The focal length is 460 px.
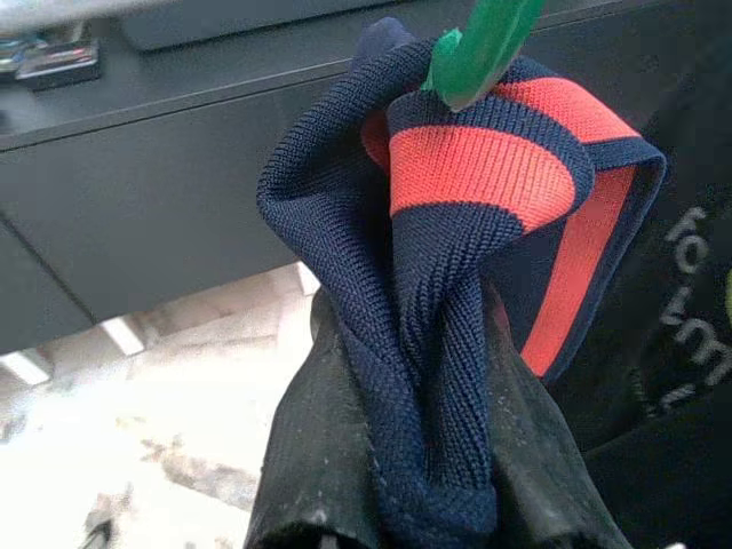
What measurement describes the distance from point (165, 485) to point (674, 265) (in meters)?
0.76

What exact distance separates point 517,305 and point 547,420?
0.182 ft

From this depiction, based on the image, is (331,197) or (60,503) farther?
(60,503)

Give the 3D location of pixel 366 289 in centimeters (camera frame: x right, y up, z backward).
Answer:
(0.0, -0.2, -6.5)

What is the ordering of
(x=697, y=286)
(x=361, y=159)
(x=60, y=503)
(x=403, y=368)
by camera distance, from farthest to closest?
(x=60, y=503), (x=697, y=286), (x=361, y=159), (x=403, y=368)

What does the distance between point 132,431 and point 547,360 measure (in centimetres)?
84.4

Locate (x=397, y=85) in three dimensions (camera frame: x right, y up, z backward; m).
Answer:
(0.005, 0.031, -0.073)

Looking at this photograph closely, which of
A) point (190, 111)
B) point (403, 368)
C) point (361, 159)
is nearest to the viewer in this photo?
point (403, 368)

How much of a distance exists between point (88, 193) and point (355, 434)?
0.59 metres

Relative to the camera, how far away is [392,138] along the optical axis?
0.07 m

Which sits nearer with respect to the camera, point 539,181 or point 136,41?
point 539,181

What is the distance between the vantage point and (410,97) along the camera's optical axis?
7.1 centimetres

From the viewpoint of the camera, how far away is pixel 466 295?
2.47 inches

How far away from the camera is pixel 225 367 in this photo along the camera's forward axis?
0.87 m

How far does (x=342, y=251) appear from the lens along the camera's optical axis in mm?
69

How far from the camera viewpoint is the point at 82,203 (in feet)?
1.78

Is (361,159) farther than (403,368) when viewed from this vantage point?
Yes

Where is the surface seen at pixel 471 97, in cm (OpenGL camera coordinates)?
(1.4, 2.4, -6.1)

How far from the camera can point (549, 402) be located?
0.217 feet

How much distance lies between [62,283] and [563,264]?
2.242ft

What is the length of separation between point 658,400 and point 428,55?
0.987ft

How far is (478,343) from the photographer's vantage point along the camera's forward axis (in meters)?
0.06

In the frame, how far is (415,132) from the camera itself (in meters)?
0.07
